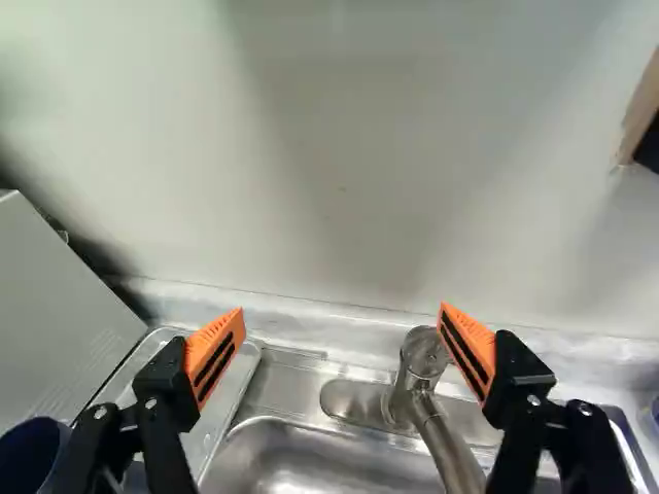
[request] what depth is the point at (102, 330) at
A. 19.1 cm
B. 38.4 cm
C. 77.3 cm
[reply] B
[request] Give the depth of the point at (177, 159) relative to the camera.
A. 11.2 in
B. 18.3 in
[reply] A
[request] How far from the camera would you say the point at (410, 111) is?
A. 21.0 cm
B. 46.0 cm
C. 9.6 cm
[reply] A
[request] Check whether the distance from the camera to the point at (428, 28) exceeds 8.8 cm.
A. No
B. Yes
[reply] B
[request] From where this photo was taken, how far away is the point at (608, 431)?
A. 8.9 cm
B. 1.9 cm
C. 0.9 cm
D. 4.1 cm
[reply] A
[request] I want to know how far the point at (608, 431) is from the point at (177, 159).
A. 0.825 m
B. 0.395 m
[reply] B
